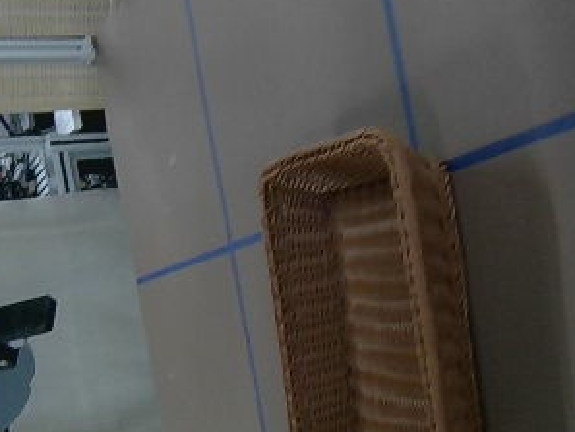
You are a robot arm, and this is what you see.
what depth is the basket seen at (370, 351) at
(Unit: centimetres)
82.7 cm
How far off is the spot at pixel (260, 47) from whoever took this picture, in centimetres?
97.6 cm
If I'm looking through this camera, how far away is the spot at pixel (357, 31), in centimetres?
80.4 cm
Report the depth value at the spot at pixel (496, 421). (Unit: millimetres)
686 mm
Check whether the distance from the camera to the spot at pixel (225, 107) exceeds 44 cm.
Yes
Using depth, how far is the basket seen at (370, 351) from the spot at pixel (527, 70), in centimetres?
31.7 cm
